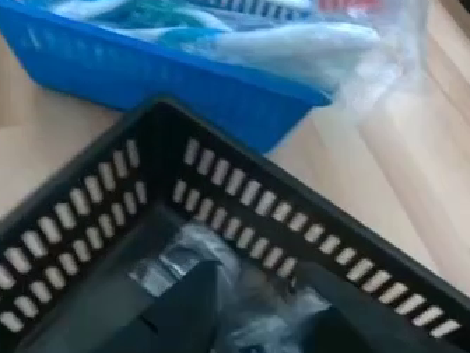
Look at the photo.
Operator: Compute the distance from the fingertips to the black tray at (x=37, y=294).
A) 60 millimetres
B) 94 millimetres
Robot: B
